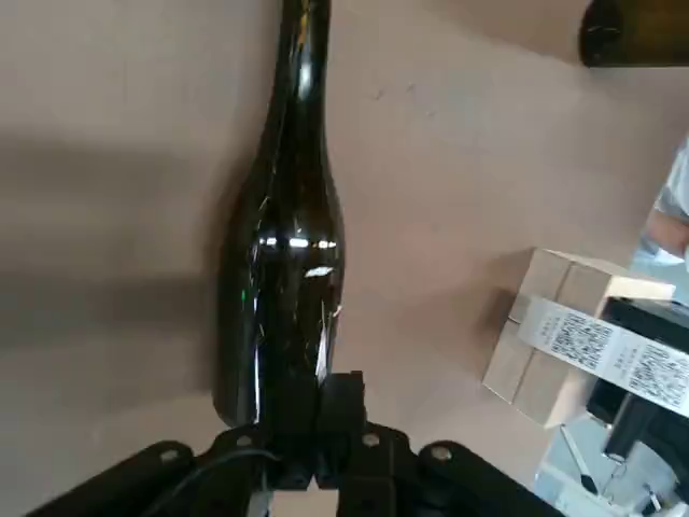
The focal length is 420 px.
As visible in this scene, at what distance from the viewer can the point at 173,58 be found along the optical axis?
246mm

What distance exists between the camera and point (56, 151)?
0.232 metres

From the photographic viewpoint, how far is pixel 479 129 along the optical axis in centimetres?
40.0

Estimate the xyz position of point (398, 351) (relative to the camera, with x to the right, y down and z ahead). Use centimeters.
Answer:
(5.5, 9.6, 45.1)

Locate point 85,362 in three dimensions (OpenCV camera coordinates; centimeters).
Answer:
(-17.7, 6.7, 27.9)

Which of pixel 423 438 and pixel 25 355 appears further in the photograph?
pixel 423 438

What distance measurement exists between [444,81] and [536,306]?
10.31 inches

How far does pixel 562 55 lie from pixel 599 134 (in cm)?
13.4

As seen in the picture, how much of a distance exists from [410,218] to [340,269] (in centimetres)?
14.1

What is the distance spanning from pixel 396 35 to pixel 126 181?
0.223 metres

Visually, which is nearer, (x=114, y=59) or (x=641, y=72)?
(x=114, y=59)

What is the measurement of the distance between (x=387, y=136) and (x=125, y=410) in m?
0.295

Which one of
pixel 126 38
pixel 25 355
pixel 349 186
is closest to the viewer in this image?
pixel 126 38

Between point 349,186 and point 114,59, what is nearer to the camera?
point 114,59

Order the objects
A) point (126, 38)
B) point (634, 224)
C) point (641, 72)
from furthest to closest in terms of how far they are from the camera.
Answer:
point (634, 224)
point (641, 72)
point (126, 38)

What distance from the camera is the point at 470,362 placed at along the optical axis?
53.4cm

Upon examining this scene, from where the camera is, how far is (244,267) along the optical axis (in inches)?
9.96

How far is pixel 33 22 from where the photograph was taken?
0.685 feet

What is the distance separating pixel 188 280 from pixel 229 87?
0.135 meters

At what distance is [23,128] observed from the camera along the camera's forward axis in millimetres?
221

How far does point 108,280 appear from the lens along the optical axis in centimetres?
27.0

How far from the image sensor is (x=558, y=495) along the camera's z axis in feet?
7.302

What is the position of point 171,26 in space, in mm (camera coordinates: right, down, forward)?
(-102, -137, 240)
